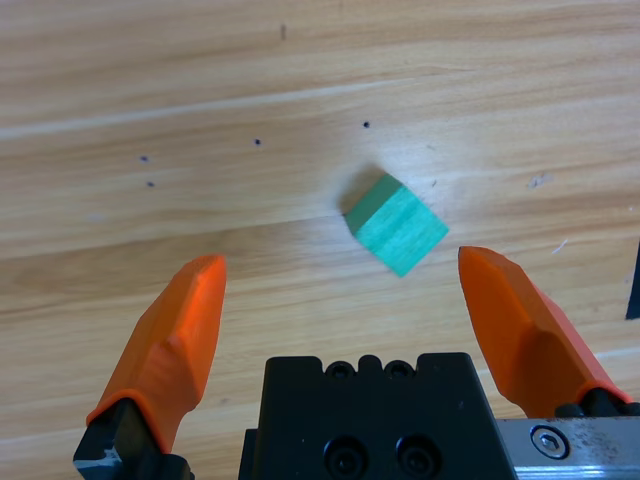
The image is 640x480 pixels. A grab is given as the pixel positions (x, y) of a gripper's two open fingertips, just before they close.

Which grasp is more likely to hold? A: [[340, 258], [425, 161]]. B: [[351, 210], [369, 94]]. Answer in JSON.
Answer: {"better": "A", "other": "finger_hits_object"}

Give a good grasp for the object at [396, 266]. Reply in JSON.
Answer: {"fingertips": [[356, 259], [420, 173]]}

